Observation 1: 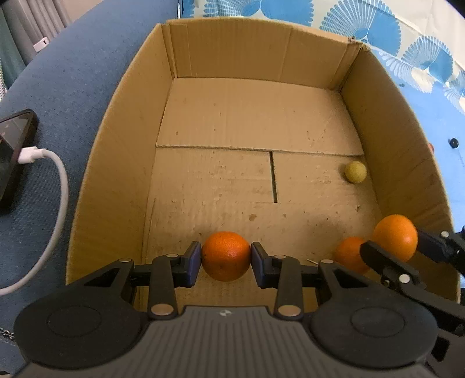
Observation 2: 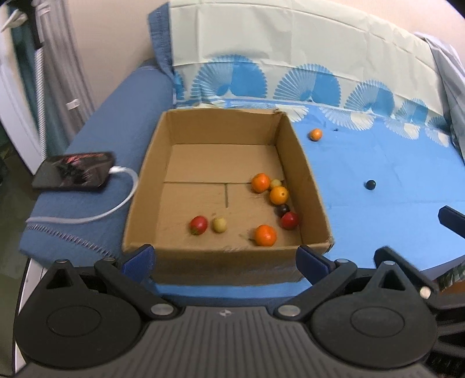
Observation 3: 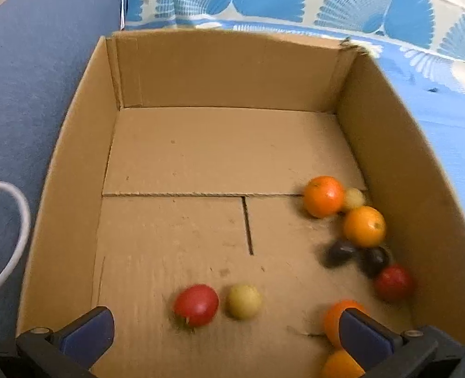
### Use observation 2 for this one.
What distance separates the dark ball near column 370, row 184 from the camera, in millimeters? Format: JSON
{"value_mm": 483}

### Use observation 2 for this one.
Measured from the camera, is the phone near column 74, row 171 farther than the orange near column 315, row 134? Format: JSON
{"value": false}

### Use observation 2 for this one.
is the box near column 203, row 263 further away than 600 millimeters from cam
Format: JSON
{"value": false}

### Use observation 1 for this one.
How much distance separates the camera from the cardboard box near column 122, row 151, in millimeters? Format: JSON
{"value_mm": 163}

